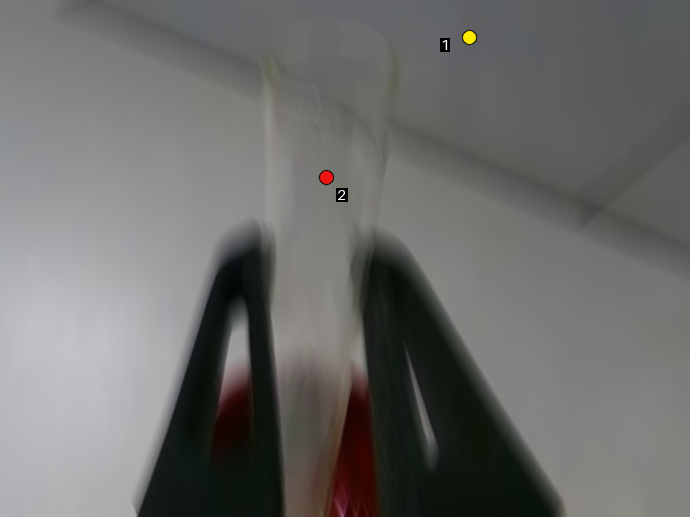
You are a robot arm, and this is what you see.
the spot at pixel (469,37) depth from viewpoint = 29.5 centimetres
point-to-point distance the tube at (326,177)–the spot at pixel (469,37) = 21.6 centimetres
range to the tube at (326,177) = 10.5 centimetres
